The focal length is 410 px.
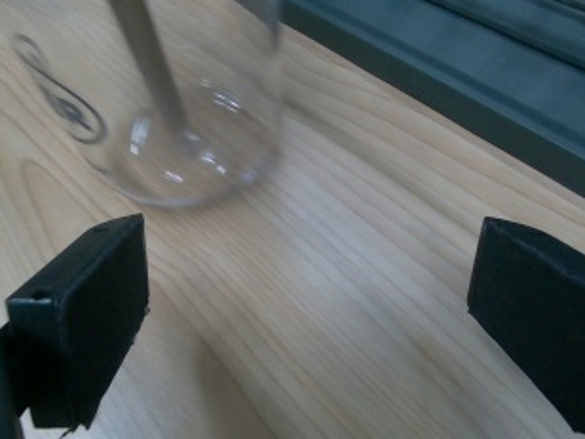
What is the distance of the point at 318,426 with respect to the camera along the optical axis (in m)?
0.108

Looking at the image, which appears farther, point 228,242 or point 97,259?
point 228,242

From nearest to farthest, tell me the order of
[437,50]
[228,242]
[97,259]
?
[97,259] < [228,242] < [437,50]

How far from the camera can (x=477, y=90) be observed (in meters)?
0.157

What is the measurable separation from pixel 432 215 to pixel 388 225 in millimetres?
16

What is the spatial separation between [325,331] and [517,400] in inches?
2.08

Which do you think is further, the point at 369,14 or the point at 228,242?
the point at 369,14

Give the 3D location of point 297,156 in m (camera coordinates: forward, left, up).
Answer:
(0.158, -0.002, 0.024)

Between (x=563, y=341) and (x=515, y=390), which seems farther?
(x=515, y=390)

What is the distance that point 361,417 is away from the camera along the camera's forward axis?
0.110m

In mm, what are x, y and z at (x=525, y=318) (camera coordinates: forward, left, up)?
(80, -43, -19)

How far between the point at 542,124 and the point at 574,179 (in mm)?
22

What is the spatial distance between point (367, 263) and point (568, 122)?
0.280ft

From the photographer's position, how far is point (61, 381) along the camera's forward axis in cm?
6.2

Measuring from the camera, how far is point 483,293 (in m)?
0.090

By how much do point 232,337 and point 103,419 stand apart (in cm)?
4.1

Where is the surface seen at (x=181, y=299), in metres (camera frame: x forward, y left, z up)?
(0.127, 0.035, -0.025)

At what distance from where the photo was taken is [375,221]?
0.143 m

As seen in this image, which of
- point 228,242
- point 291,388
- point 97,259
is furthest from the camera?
point 228,242

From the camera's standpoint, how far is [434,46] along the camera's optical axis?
0.548ft

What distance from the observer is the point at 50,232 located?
140mm

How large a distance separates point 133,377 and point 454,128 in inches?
5.68

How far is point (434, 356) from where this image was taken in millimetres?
119
